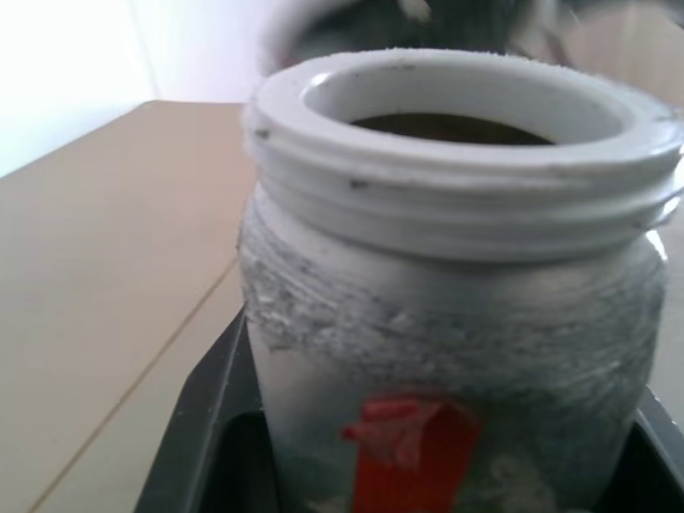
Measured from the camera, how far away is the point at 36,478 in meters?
0.254

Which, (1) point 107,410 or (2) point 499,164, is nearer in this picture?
(2) point 499,164

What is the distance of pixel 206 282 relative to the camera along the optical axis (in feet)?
1.261

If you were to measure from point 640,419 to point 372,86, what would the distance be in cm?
5.8

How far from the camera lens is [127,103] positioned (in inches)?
32.51

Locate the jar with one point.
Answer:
[452, 310]

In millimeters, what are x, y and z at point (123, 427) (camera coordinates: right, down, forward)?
(-128, 101, 277)

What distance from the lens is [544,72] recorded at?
0.195ft

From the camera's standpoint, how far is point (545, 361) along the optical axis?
0.056 metres

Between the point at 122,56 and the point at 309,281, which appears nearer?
the point at 309,281

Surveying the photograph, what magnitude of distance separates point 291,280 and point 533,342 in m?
0.030

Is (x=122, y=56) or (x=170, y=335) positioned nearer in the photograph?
(x=170, y=335)

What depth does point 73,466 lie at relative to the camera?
0.259 metres

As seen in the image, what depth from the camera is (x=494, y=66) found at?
0.060 meters

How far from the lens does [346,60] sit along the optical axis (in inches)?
2.37

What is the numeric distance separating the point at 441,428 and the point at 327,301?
0.021 metres

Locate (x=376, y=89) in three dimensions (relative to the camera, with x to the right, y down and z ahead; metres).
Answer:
(0.004, -0.022, 0.061)
